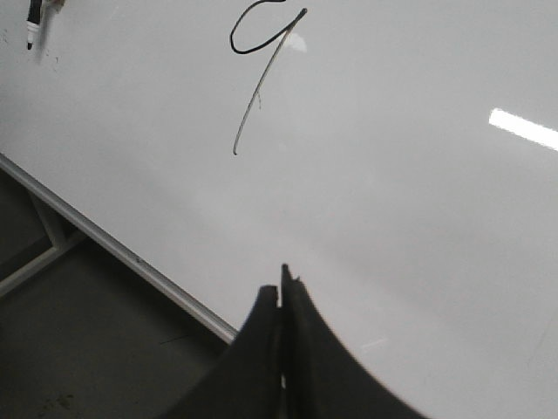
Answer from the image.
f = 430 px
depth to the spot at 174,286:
48 cm
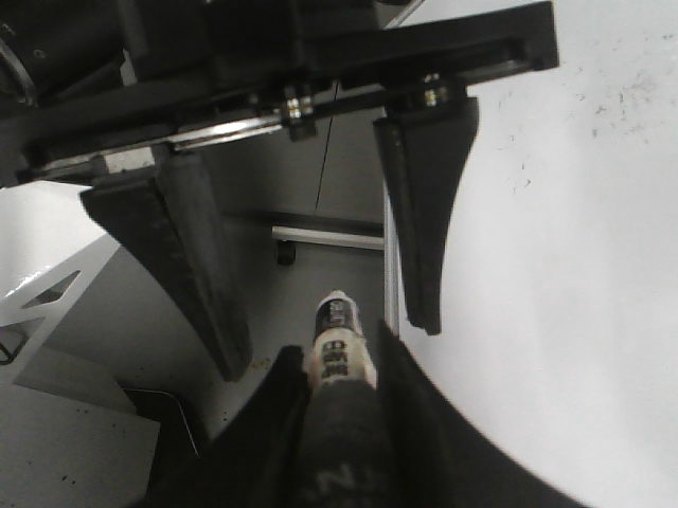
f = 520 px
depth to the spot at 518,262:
41 cm
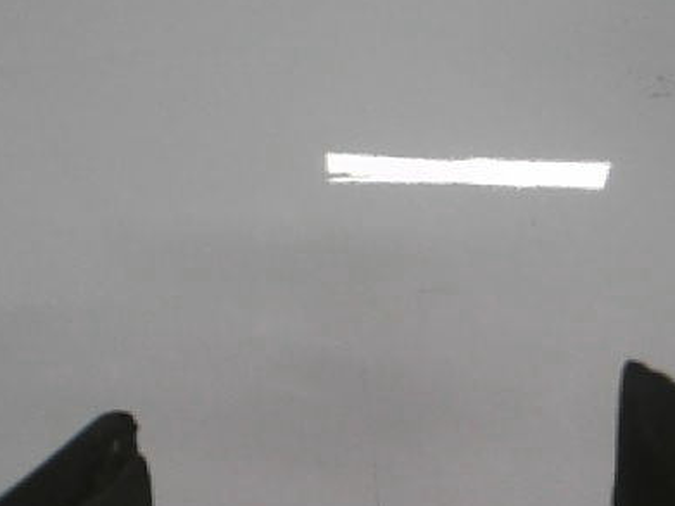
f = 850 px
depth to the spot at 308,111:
36 cm
